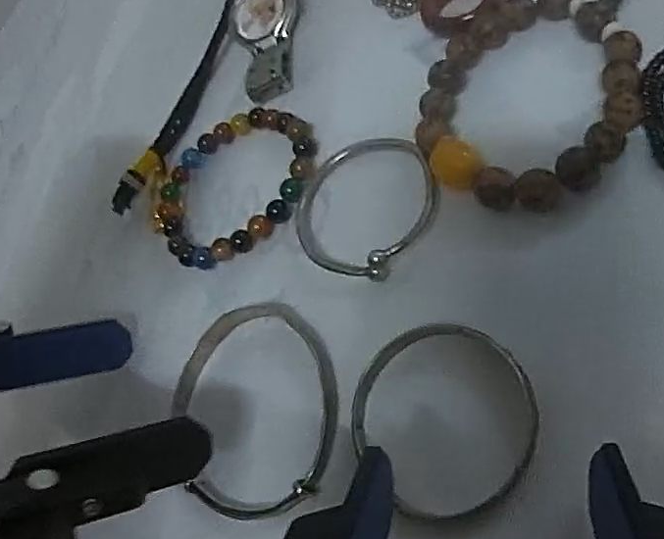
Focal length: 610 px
How much distance separates the camera from the surface at x=220, y=154? In cm, please.
Answer:
22.7 cm.
camera to the surface at x=529, y=501 distance pls
In cm, please.
Answer:
12.5 cm.
please estimate depth for the surface at x=238, y=273
In cm, please.
Answer:
19.8 cm.
Guess how far the surface at x=426, y=375 is from the lens. In cm, please.
Answer:
15.0 cm.
farther from camera: the surface at x=250, y=13 or the surface at x=459, y=111?
Answer:
The surface at x=250, y=13.
How far off is the surface at x=199, y=336 from whoever took this picture? In cm, please.
Answer:
19.7 cm.
